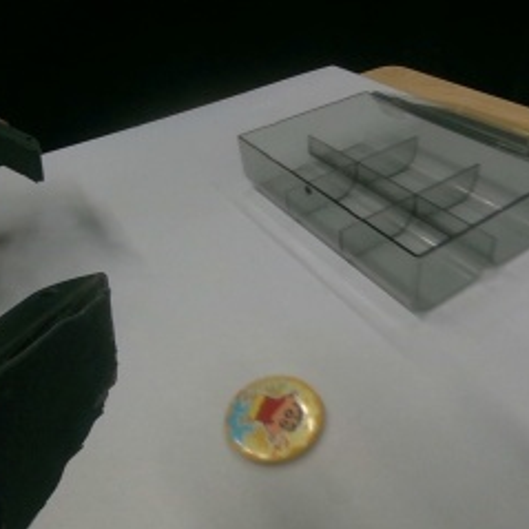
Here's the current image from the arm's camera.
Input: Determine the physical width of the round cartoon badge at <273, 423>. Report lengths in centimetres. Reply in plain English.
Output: The round cartoon badge at <273, 423> measures 4.3 centimetres across.
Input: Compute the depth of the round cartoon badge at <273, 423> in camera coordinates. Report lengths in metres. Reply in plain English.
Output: Measured from the camera, the round cartoon badge at <273, 423> is 0.210 metres away.
